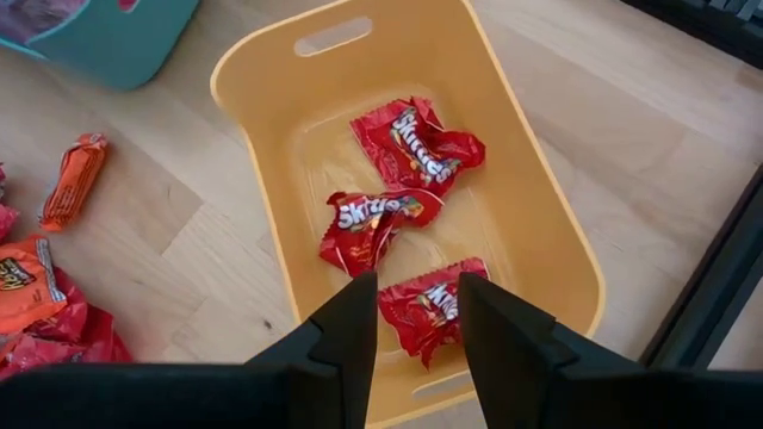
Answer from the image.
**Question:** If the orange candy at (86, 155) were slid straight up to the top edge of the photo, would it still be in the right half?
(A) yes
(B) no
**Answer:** (B)

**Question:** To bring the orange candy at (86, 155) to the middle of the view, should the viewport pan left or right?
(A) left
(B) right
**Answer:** (A)

